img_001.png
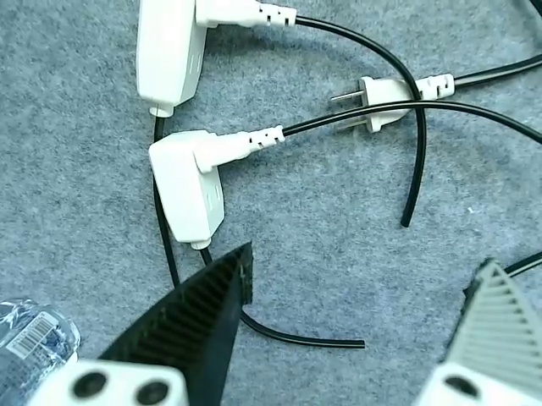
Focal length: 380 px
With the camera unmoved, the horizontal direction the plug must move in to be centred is right.
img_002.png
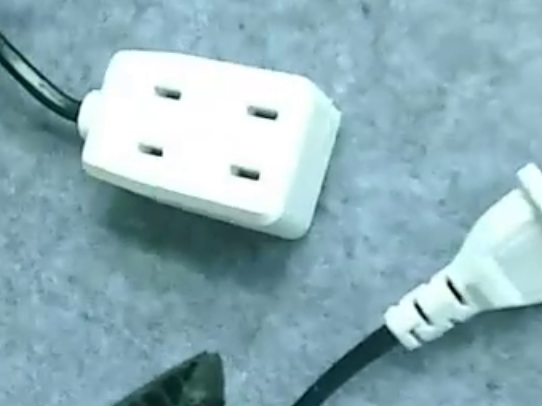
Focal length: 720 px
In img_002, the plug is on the right.
